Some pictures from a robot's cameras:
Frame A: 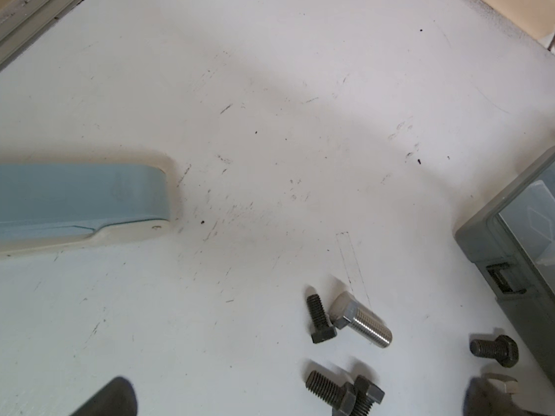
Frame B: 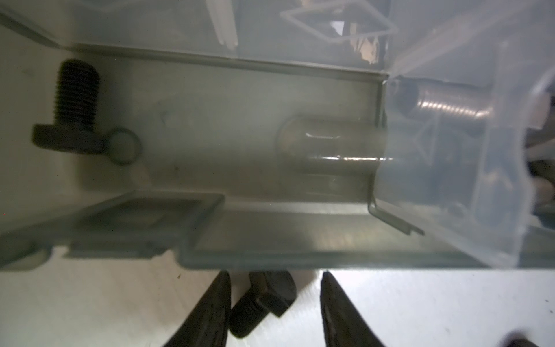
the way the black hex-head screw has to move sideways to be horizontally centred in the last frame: right.
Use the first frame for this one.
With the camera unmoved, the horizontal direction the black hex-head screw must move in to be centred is left.
